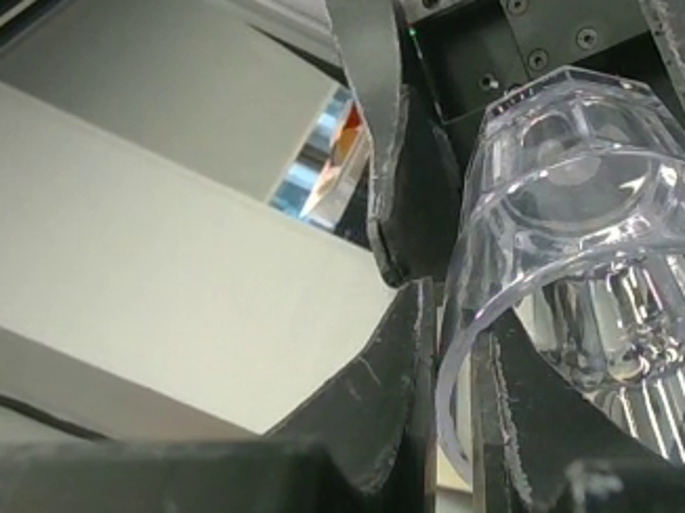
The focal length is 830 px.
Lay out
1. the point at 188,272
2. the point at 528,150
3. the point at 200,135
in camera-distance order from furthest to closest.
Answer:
the point at 200,135 → the point at 188,272 → the point at 528,150

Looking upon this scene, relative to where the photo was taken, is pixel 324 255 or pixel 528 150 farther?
pixel 324 255

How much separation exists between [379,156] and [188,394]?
8.237ft

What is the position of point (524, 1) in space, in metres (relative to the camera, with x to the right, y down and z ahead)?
(0.052, -0.073, 0.229)

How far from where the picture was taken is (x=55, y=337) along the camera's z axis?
2600 millimetres

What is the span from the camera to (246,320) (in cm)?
282.9

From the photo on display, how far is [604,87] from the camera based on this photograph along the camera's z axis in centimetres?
16.4

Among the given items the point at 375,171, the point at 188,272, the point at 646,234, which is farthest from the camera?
the point at 188,272

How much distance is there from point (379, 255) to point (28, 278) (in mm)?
2704

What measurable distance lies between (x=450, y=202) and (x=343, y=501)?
0.536 feet

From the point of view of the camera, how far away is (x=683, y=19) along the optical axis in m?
0.162

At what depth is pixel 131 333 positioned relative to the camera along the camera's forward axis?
268.0 centimetres

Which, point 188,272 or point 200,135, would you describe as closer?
point 188,272

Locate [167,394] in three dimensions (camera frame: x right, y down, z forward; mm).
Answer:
(-514, 406, 2600)

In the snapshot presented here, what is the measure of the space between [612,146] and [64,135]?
3135mm

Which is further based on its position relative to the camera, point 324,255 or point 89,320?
point 324,255

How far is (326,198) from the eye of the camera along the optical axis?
10.849ft

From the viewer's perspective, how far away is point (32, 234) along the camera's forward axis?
9.144ft

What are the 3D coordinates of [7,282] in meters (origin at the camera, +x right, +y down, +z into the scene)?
(-0.998, 0.073, 2.661)

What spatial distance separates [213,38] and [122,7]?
0.390 m

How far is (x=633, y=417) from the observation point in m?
0.150

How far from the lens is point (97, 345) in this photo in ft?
8.618

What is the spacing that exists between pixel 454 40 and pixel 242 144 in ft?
10.339
